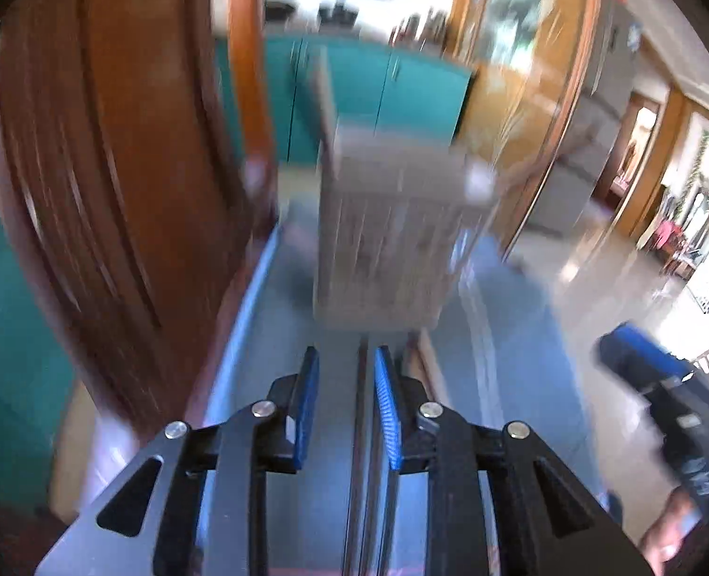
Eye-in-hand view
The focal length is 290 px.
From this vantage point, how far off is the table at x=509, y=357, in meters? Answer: Looks like 0.267 m.
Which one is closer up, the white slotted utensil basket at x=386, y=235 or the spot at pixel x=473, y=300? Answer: The white slotted utensil basket at x=386, y=235, I think.
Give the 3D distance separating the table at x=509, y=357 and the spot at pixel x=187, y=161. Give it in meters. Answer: That's roughly 0.325 m.
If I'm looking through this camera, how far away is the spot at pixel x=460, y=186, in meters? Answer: Around 0.186 m.
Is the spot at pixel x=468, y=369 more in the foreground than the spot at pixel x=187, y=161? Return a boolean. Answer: False
